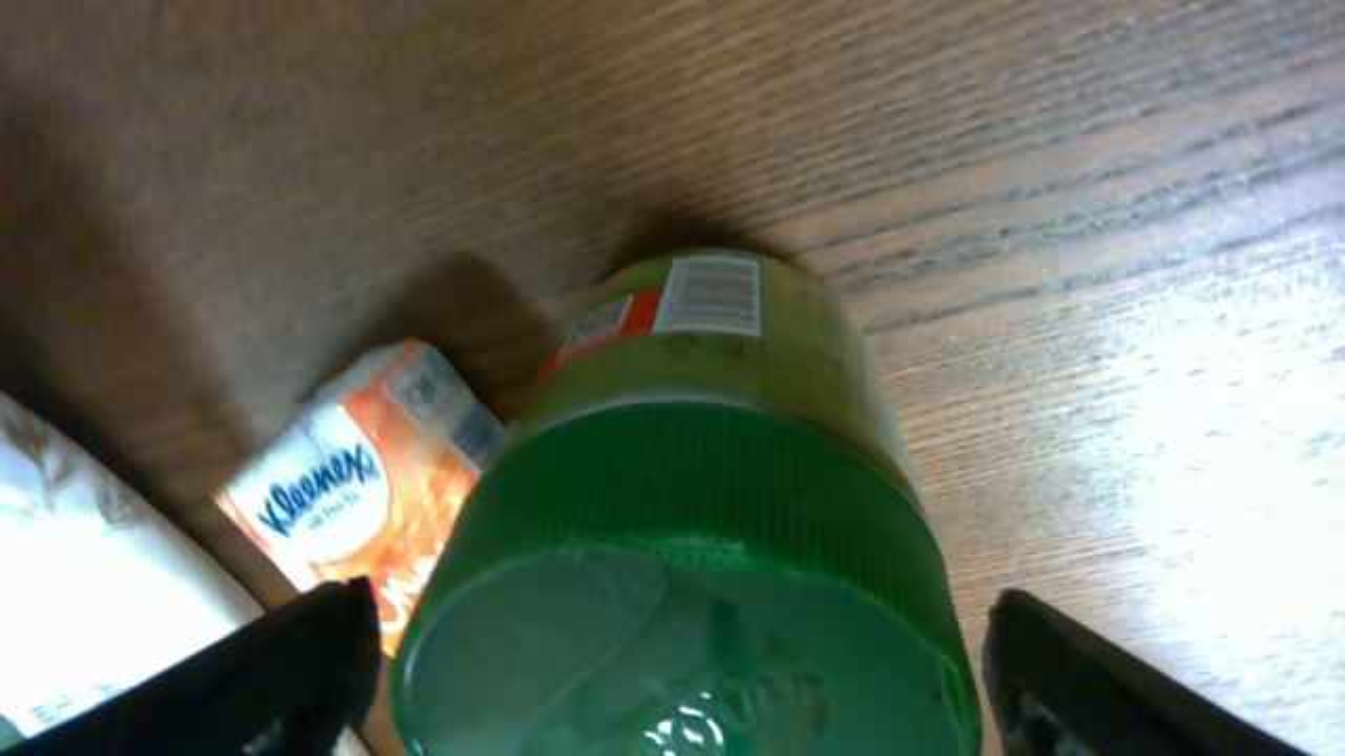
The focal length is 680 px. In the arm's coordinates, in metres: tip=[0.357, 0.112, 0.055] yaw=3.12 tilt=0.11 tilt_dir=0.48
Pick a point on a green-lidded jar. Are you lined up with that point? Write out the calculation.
Green-lidded jar: pixel (688, 605)
Spot straight below the gripper: (696, 396)
Offset right in the image ≈ 0.004 m
Offset up in the image ≈ 0.025 m (as if seen from straight overhead; perspective puts the point's pixel below the landing spot)
Image right, in the arm's axes = (cos(yaw), sin(yaw)) = (cos(3.12), sin(3.12)) = (-1.000, 0.022)
Image up, in the arm's axes = (-sin(yaw), cos(yaw)) = (-0.022, -1.000)
Move = offset right × image right + offset up × image up = 0.004 × (-1.000, 0.022) + 0.025 × (-0.022, -1.000) = (-0.005, -0.025) m
Target = tip + move = (0.357, 0.112) + (-0.005, -0.025) = (0.352, 0.087) m
Distance to move = √((-0.005)² + (-0.025)²) = 0.025 m
Lined up (within 0.02 m)? 0.025 ≥ 0.02, so no
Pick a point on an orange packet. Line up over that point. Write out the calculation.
Orange packet: pixel (347, 496)
Spot straight below the gripper: (696, 396)
Offset right in the image ≈ -0.071 m
Offset up in the image ≈ -0.015 m
Image right, in the arm's axes = (cos(yaw), sin(yaw)) = (cos(3.12), sin(3.12)) = (-1.000, 0.022)
Image up, in the arm's axes = (-sin(yaw), cos(yaw)) = (-0.022, -1.000)
Move = offset right × image right + offset up × image up = -0.071 × (-1.000, 0.022) + (-0.015) × (-0.022, -1.000) = (0.071, 0.013) m
Target = tip + move = (0.357, 0.112) + (0.071, 0.013) = (0.428, 0.125) m
Distance to move = √(0.071² + 0.013²) = 0.072 m
Already lined up (within 0.02 m)? 0.072 ≥ 0.02, so no
